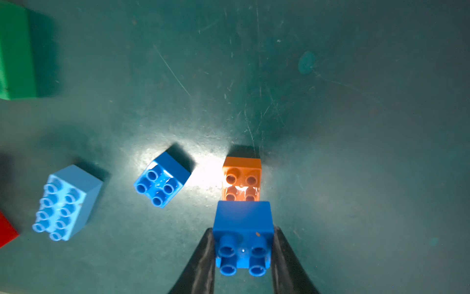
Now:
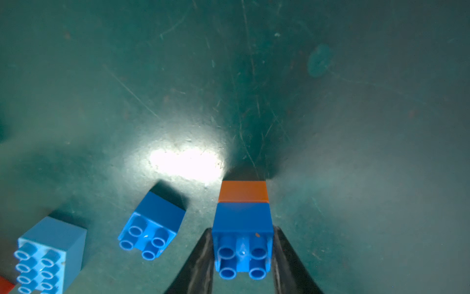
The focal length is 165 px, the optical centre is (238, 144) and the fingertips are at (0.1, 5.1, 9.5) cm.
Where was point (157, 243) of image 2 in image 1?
[167, 190]
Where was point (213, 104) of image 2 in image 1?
[227, 85]
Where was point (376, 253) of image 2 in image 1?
[348, 238]
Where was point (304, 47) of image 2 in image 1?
[296, 51]
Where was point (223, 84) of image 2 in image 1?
[237, 71]
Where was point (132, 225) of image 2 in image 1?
[150, 170]
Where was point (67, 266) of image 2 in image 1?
[82, 209]
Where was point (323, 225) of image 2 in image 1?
[303, 202]
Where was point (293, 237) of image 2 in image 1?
[278, 213]
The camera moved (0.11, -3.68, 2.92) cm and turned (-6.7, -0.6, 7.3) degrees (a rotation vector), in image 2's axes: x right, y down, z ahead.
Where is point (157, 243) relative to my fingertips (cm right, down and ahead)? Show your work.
In image 1: (167, 190)
Lens distortion: small
Without the rotation = (167, 190) rotated by (6.7, 0.6, -7.3) degrees = (176, 178)
Disparity in y = 178 − 243 = -65 px
Pixels from centre = 178 − 144 = 34 px
Depth = (focal length × move down − pixels from centre × move ahead) ÷ disparity = (165 × (-3.68) − 34 × 2.92) ÷ (-65) = (-607.2 − 99.28) ÷ (-65) = -706.48 ÷ (-65) = 10.9 cm
Right of the camera ≈ -5.4 cm
Down from the camera ≈ 6.1 cm
From the fingertips = (right, down, depth) − fingertips = (-5.4, 6.1, 10.9) − (0.1, 5.1, 9.5) = (-5.5, 1.0, 1.4) cm
Between the fingers? no
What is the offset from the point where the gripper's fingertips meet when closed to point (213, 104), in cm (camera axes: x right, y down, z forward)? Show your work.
In image 1: (227, 85)
Lens distortion: small
Without the rotation = (227, 85) rotated by (6.7, 0.6, -7.3) degrees = (219, 64)
Disparity in y = 64 − 104 = -40 px
Pixels from centre = 64 − 144 = -80 px
Depth = (focal length × move down − pixels from centre × move ahead) ÷ disparity = (165 × (-3.68) − (-80) × 2.92) ÷ (-40) = (-607.2 − (-233.6)) ÷ (-40) = -373.6 ÷ (-40) = 9.3 cm
Right of the camera ≈ -1.4 cm
Down from the camera ≈ -2.1 cm
From the fingertips = (right, down, depth) − fingertips = (-1.4, -2.1, 9.3) − (0.1, 5.1, 9.5) = (-1.5, -7.2, -0.2) cm
Between the fingers? no
